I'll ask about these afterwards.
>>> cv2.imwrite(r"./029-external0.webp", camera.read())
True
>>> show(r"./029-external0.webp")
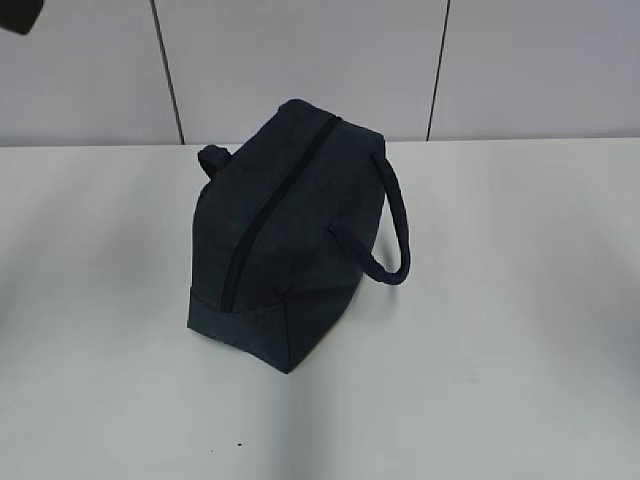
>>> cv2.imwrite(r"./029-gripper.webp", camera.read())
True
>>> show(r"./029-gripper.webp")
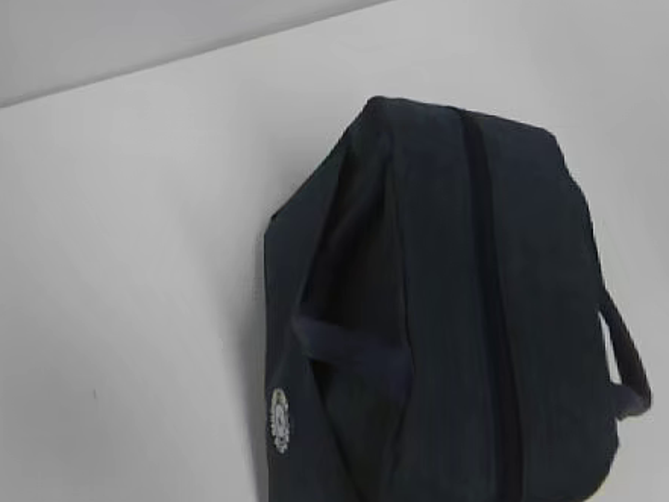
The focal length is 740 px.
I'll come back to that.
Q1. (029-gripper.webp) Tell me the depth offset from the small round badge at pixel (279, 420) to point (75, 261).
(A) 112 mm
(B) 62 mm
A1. B

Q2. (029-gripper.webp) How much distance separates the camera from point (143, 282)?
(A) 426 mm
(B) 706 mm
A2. A

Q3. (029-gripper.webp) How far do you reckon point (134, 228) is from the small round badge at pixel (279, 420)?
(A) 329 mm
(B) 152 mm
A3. B

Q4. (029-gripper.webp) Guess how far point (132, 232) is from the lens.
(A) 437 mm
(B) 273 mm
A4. A

